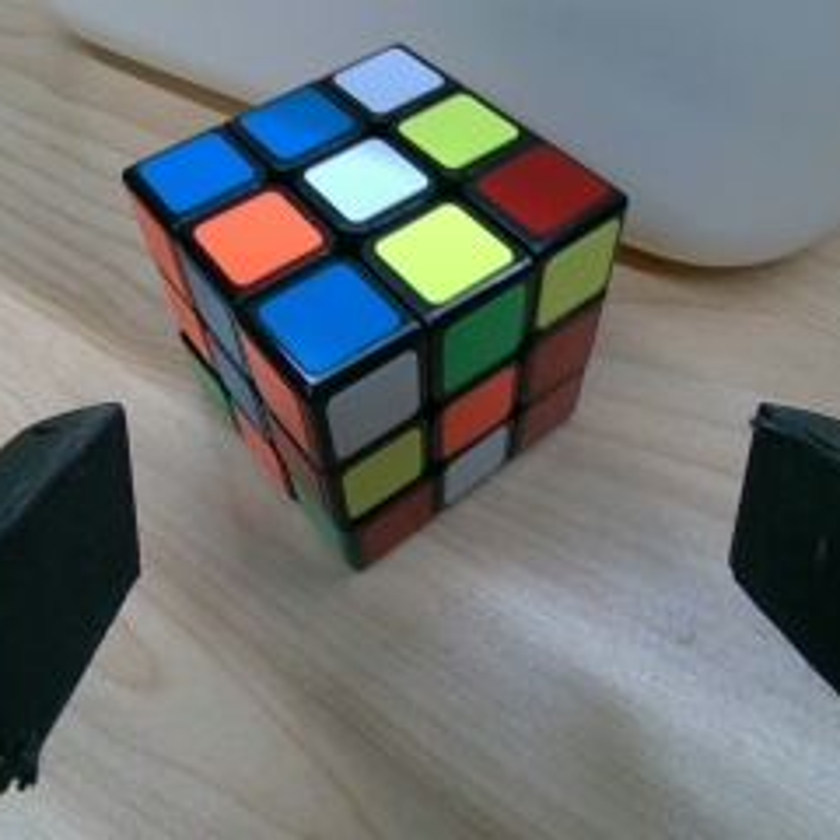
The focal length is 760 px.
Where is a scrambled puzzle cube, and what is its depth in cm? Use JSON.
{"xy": [383, 236], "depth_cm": 10.7}
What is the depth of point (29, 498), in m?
0.072
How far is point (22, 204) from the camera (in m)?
0.204
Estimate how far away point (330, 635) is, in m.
0.134
